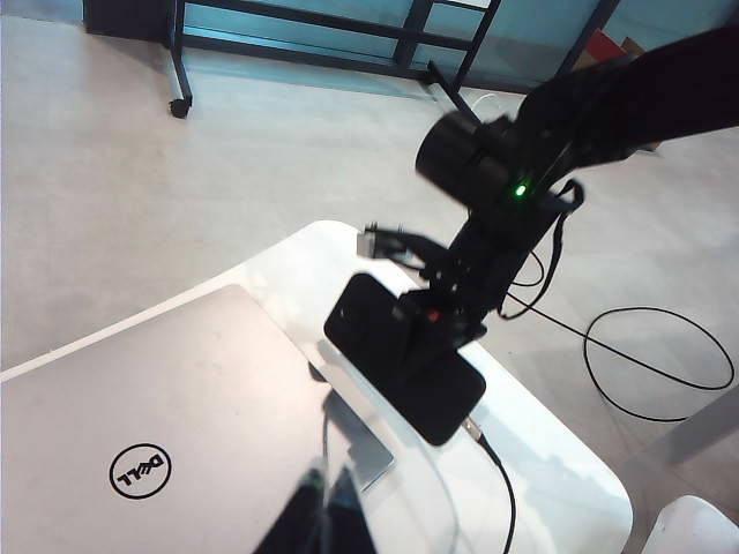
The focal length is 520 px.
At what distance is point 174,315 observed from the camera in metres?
0.467

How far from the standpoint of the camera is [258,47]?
7.471 ft

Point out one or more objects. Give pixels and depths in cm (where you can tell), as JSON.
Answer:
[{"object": "laptop", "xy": [173, 405], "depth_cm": 41.2}, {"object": "table", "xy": [555, 462], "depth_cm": 51.9}, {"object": "charging cable", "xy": [512, 500]}, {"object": "phone", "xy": [445, 398], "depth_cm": 45.4}]

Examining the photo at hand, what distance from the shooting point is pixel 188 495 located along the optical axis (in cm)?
37.3

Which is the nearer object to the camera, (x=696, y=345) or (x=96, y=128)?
(x=96, y=128)

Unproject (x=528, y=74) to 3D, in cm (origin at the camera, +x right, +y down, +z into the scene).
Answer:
(82.9, -113.7, 293.4)

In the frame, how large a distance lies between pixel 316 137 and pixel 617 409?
141.0 centimetres

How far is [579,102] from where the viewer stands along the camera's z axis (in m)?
0.338

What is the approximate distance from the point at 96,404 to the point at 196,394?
0.233 feet

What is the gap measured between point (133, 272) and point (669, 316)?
181.1cm

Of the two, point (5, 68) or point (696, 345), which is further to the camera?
point (696, 345)

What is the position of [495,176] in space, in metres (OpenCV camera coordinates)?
(0.081, -0.071, 0.363)

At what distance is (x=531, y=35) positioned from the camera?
2740 millimetres

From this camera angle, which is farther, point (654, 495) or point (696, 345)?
point (696, 345)

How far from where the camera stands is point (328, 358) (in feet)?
1.693

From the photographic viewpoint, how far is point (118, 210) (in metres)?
1.462

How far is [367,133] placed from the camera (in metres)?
2.180

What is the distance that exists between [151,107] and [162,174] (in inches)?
14.29
